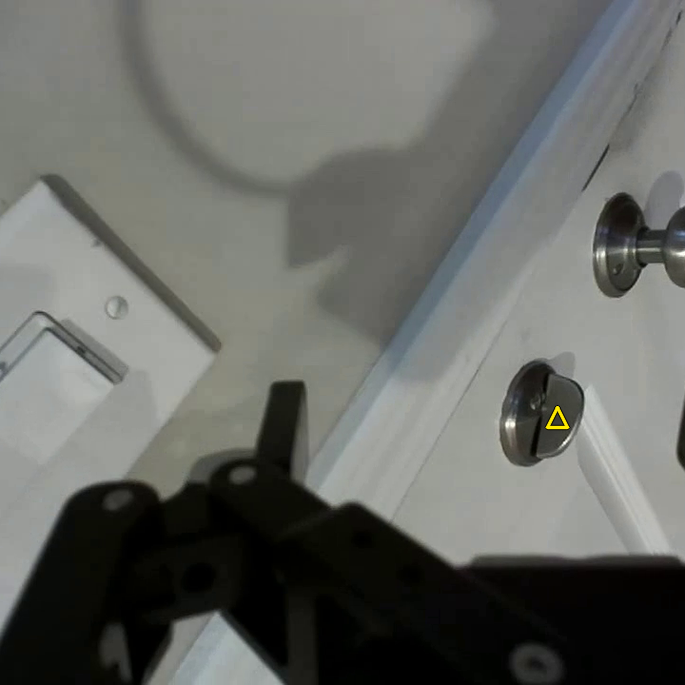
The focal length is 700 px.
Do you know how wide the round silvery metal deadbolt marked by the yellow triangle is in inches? 1.8 inches
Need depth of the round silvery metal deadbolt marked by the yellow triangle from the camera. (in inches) 15.8 inches
